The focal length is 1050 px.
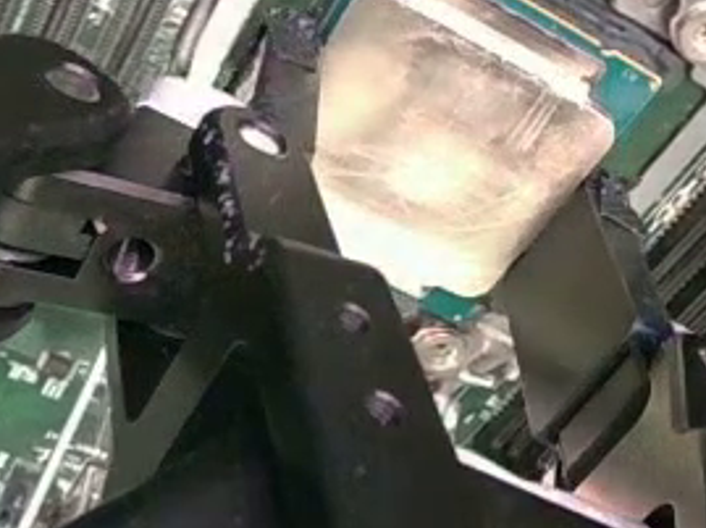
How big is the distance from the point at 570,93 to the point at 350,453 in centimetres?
8.2

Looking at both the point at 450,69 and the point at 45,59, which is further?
the point at 450,69

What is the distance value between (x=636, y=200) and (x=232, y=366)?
0.095m

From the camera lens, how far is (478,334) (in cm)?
18.0

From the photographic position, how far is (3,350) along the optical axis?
0.632 ft

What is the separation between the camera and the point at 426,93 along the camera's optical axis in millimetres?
141

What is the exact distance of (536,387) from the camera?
13.9 cm

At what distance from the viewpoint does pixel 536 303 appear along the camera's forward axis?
148 mm

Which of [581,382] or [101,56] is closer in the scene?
[581,382]

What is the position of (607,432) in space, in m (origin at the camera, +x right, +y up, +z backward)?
(0.029, -0.019, -0.121)

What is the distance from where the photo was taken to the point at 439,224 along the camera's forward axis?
0.153 m

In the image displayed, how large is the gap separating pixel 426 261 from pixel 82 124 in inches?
2.72

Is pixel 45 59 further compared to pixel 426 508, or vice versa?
pixel 45 59

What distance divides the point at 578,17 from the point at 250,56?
4.7cm

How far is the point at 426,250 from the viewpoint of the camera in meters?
0.157

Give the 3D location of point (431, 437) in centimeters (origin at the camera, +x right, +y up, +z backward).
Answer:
(0.6, -1.3, -8.0)

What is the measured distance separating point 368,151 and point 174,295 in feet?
0.159

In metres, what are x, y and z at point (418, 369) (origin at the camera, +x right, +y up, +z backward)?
(0.005, -0.009, -0.087)

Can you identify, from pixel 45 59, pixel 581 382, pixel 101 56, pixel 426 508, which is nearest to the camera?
pixel 426 508

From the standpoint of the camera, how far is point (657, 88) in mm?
148

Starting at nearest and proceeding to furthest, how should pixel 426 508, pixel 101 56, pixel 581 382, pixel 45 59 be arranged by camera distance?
1. pixel 426 508
2. pixel 45 59
3. pixel 581 382
4. pixel 101 56

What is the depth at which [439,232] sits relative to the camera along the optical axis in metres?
0.154
